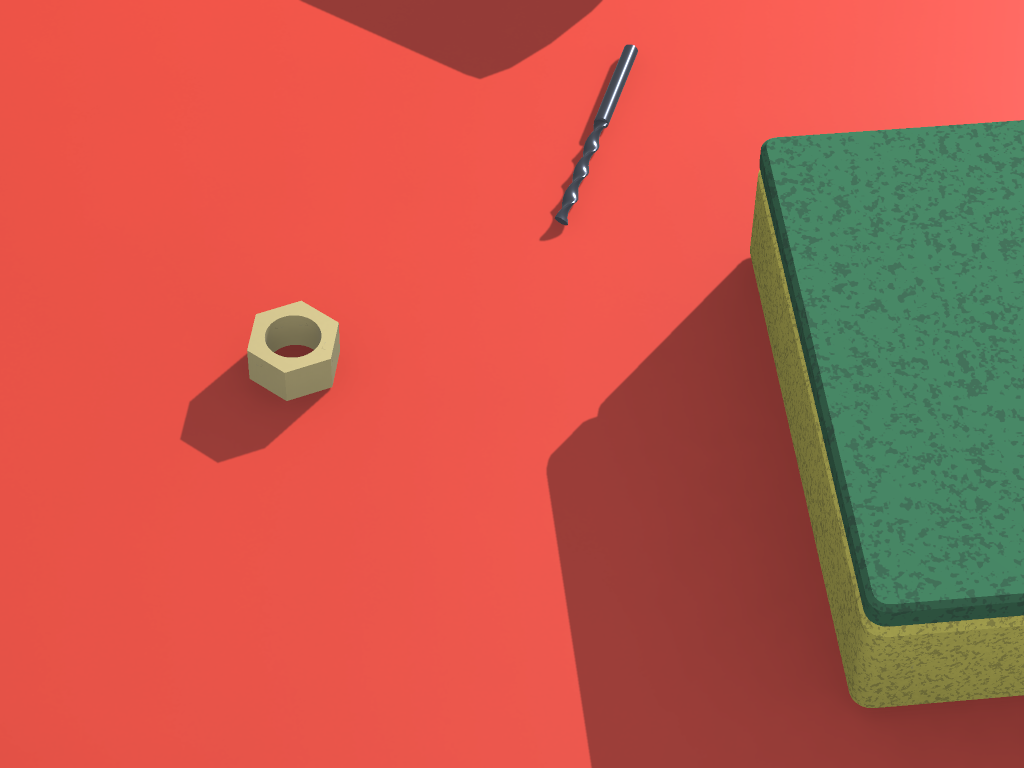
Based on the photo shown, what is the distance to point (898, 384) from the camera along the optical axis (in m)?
0.518

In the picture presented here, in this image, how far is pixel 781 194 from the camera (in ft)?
1.801

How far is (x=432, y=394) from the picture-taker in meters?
0.556

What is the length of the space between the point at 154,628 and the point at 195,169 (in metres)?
0.115

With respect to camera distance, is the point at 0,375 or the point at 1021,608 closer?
the point at 1021,608

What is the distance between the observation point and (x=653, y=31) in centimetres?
62.4

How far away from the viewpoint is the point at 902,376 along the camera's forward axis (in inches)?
20.46

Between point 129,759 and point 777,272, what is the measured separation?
0.152m

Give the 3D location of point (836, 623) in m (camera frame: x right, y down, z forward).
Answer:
(0.058, 0.042, 0.517)

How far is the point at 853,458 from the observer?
507 mm

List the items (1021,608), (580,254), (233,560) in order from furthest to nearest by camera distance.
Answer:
(580,254)
(233,560)
(1021,608)

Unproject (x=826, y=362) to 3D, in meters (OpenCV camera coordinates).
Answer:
(0.056, -0.004, 0.522)

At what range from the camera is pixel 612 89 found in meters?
0.607

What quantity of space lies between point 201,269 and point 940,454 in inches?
6.15

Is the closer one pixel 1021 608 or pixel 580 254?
pixel 1021 608

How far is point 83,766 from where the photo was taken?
1.643ft

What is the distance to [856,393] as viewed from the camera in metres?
0.517

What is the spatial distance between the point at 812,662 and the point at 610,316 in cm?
8.9

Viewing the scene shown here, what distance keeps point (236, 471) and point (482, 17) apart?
0.133 m

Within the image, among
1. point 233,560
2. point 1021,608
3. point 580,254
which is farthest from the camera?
point 580,254

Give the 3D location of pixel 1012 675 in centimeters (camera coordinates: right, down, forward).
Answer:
(8.7, 5.0, 50.5)

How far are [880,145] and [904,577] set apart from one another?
10.3 centimetres
